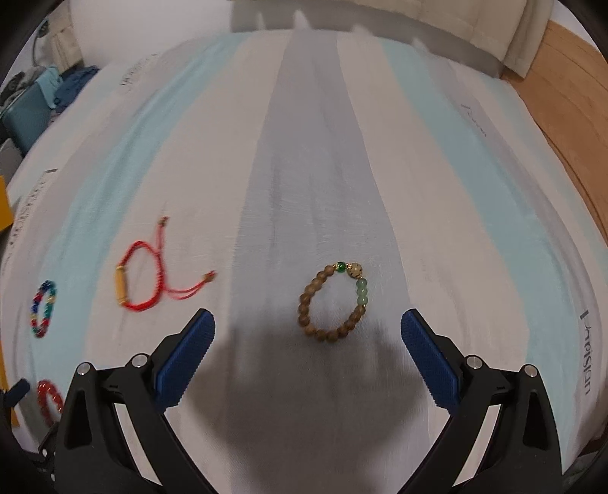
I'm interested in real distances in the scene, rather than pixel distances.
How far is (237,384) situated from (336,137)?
0.294 metres

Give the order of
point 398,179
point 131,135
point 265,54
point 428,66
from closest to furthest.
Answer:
point 398,179 < point 131,135 < point 265,54 < point 428,66

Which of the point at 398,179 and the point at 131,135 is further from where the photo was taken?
the point at 131,135

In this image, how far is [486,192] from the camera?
267 mm

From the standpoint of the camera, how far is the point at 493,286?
0.614 feet

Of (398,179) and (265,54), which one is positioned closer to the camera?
(398,179)

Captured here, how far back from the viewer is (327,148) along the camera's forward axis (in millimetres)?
269

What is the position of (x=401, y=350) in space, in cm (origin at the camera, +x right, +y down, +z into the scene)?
(6.9, 7.8, 15.5)

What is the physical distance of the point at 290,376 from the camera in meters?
0.142

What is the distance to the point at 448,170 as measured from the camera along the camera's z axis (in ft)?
0.915

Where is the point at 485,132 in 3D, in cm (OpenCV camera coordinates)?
(41.0, -27.0, 38.3)

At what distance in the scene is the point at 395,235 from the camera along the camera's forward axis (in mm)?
209

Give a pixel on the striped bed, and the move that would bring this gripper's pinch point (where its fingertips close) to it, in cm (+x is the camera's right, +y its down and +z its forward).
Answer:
(315, 160), offset (0.5, -13.6, 12.5)

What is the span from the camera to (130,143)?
0.874ft

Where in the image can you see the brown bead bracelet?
(333, 301)

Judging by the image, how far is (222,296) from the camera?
6.53 inches

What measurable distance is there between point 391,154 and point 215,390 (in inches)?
12.49

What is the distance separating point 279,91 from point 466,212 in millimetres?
359

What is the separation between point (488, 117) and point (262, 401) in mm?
769
